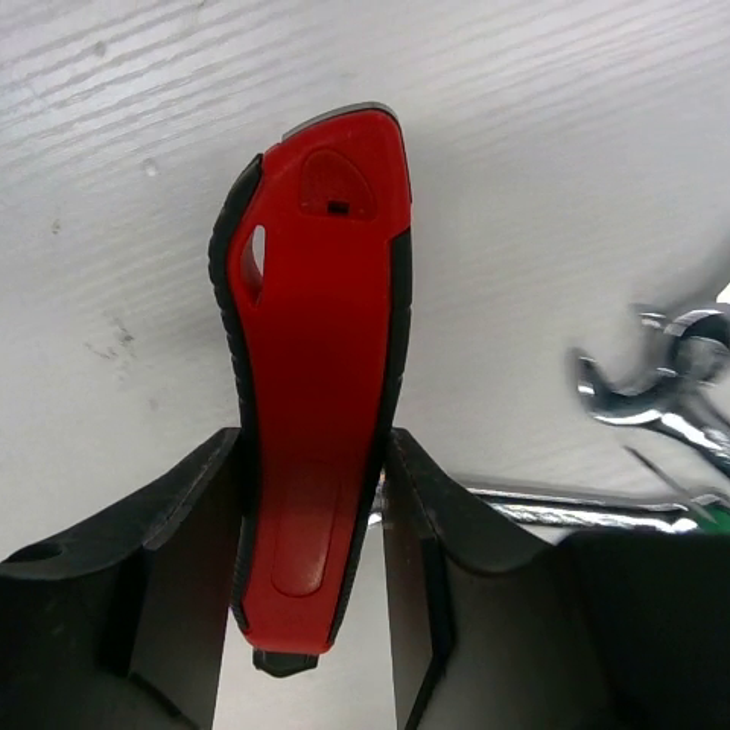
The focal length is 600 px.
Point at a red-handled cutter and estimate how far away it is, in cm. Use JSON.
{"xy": [315, 318], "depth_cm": 11.5}
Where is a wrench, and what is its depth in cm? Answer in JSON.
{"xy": [694, 341], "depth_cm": 18.0}
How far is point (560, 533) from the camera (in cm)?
20.5
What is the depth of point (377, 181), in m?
0.10
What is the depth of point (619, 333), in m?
0.18
